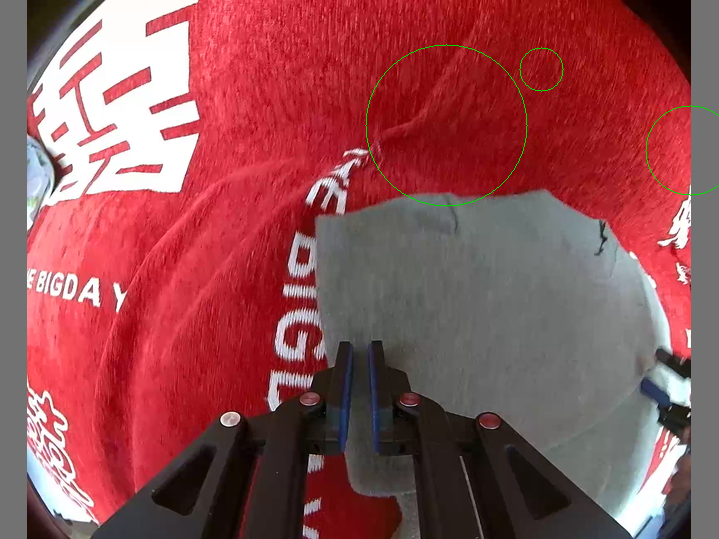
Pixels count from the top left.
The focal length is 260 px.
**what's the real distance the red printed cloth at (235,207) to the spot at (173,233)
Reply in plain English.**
Measured point to point, the red printed cloth at (235,207) and the spot at (173,233) are 6.8 centimetres apart.

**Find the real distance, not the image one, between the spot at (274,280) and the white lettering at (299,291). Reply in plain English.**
The 3D distance between the spot at (274,280) and the white lettering at (299,291) comes to 1.9 centimetres.

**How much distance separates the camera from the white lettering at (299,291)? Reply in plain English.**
The depth of the white lettering at (299,291) is 16.9 centimetres.

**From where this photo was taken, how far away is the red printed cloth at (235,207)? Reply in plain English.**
Measured from the camera, the red printed cloth at (235,207) is 20.0 centimetres away.

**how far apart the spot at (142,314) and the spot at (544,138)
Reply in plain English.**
The real-world distance between the spot at (142,314) and the spot at (544,138) is approximately 41.6 centimetres.

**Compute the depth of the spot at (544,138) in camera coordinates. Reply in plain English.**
The distance between the lens and the spot at (544,138) is 18.0 centimetres.

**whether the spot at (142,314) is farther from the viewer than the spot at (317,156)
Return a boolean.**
false

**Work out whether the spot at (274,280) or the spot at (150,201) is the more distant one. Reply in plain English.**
Ranking the spot at (274,280) and the spot at (150,201) by depth, the farther comes out as the spot at (150,201).

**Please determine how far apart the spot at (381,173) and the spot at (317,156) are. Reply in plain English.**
The distance separating the spot at (381,173) and the spot at (317,156) is roughly 6.5 centimetres.

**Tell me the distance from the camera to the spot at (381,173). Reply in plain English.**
From the lens, the spot at (381,173) is about 22.1 centimetres away.

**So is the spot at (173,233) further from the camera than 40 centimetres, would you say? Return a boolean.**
false

